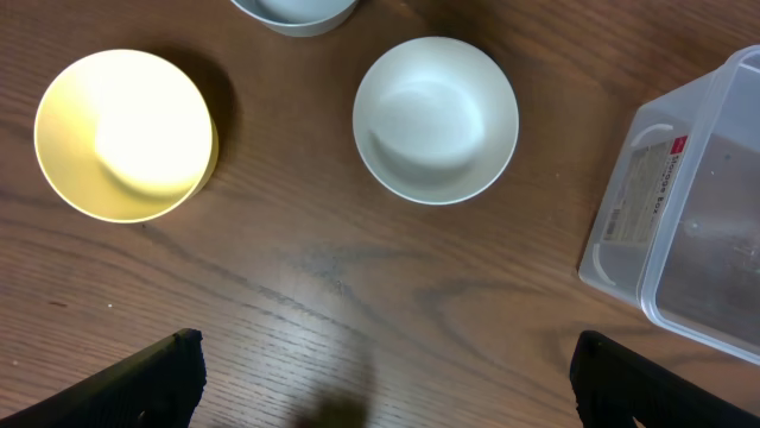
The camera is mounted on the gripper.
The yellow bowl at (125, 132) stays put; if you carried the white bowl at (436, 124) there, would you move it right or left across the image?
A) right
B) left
B
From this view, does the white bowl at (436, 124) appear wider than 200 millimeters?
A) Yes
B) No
B
